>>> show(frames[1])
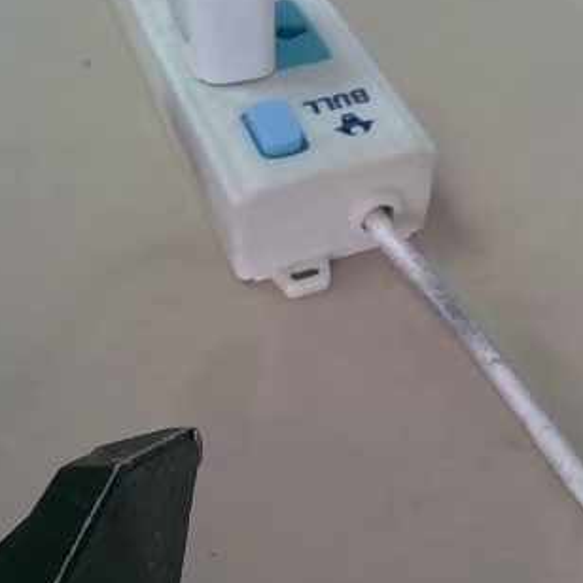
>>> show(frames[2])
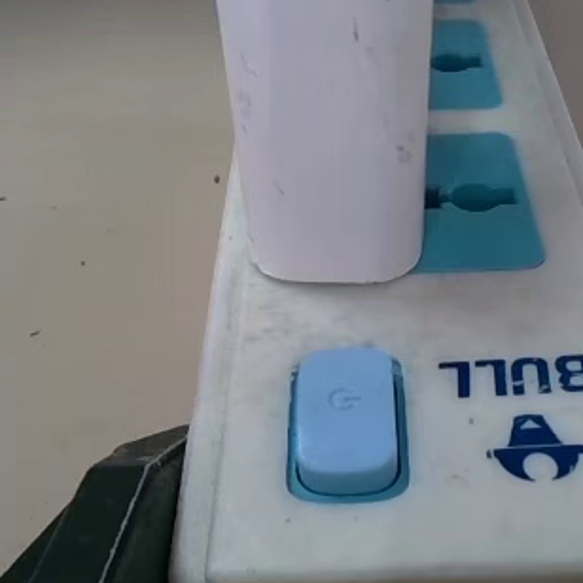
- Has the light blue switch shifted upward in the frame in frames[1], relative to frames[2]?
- yes
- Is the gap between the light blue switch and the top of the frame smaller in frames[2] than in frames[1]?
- no
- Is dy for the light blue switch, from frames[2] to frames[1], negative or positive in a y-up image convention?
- positive
